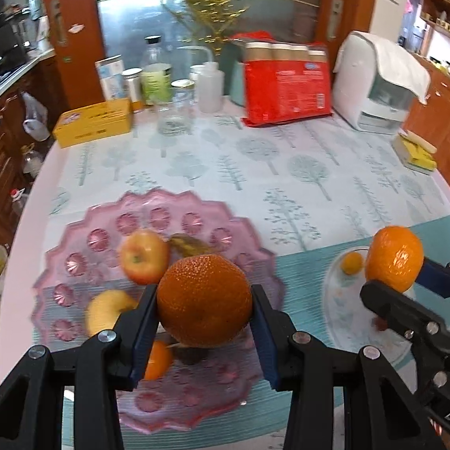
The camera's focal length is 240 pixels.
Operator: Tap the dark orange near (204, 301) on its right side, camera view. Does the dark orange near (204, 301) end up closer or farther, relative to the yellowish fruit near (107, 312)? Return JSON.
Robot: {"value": "closer"}
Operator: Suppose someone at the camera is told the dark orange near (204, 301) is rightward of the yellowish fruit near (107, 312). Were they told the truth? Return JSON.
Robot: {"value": "yes"}
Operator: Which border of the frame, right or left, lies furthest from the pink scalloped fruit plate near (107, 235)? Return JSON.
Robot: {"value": "right"}
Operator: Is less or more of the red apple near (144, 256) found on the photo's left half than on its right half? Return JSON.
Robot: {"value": "more"}
